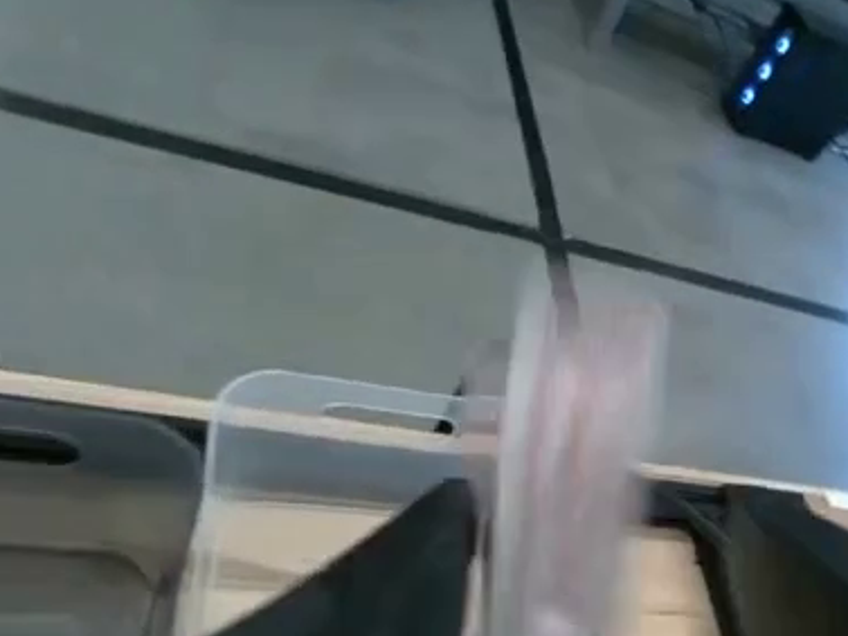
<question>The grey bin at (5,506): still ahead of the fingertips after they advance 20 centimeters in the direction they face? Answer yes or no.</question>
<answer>No.</answer>
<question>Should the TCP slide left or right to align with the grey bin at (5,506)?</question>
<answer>The lateral correction needed for the grey bin at (5,506) is to the left.</answer>
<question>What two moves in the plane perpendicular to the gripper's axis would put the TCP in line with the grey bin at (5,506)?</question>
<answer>The alignment correction needed for the grey bin at (5,506) in the gripper's frame is 21.2 centimeters left and 8.4 centimeters down.</answer>
